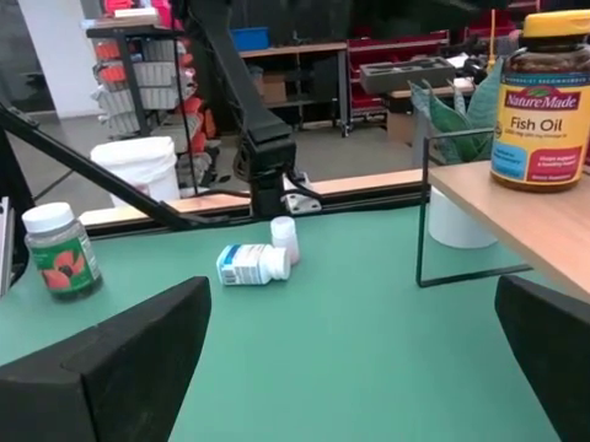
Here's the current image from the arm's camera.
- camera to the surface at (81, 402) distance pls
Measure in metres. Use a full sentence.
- In camera coordinates, the surface at (81, 402) has a depth of 0.059 metres.
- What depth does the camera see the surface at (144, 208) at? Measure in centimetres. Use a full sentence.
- The surface at (144, 208) appears at a camera distance of 60.5 centimetres.
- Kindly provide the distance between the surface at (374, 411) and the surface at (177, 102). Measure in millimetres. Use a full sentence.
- A straight line from the surface at (374, 411) to the surface at (177, 102) would be 2586 millimetres long.
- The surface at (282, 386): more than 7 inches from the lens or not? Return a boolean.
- True
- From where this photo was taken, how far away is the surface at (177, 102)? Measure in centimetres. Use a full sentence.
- In camera coordinates, the surface at (177, 102) has a depth of 259.6 centimetres.
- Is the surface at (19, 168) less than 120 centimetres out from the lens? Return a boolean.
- True
